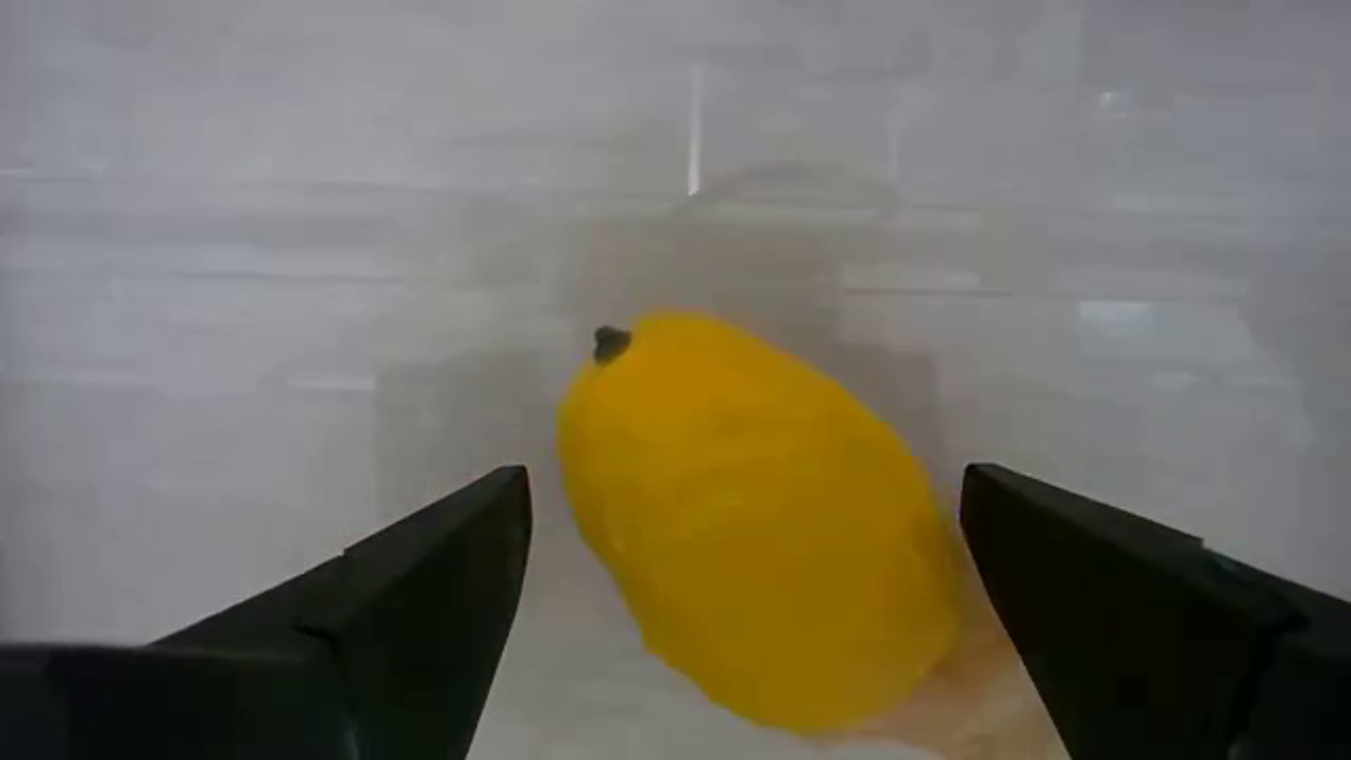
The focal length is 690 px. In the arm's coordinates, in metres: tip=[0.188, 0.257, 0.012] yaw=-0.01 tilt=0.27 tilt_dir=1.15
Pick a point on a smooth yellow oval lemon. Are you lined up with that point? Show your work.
Smooth yellow oval lemon: pixel (750, 518)
Where the gripper would land: (744, 506)
Error right in the image ≈ -0.002 m
Error up in the image ≈ 0.003 m
Image right, in the arm's axes = (cos(yaw), sin(yaw)) = (cos(-0.01), sin(-0.01)) = (1.000, -0.010)
Image up, in the arm's axes = (-sin(yaw), cos(yaw)) = (0.010, 1.000)
Move = error right × image right + error up × image up = -0.002 × (1.000, -0.010) + 0.003 × (0.010, 1.000) = (-0.002, 0.003) m
Goal = tip + move = (0.188, 0.257) + (-0.002, 0.003) = (0.186, 0.260) m
Length of the move = √((-0.002)² + 0.003²) = 0.004 m
Lined up (within 0.02 m)? 0.004 < 0.02, so yes
